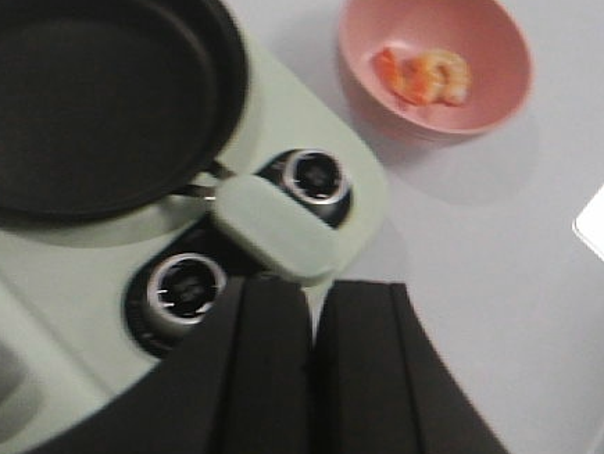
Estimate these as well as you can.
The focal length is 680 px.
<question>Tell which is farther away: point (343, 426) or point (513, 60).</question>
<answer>point (513, 60)</answer>
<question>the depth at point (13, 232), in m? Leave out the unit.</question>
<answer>0.309</answer>
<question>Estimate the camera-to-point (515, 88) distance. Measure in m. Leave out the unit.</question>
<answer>0.437</answer>
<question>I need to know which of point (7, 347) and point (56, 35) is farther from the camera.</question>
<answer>point (56, 35)</answer>
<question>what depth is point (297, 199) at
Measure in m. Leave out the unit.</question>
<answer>0.332</answer>
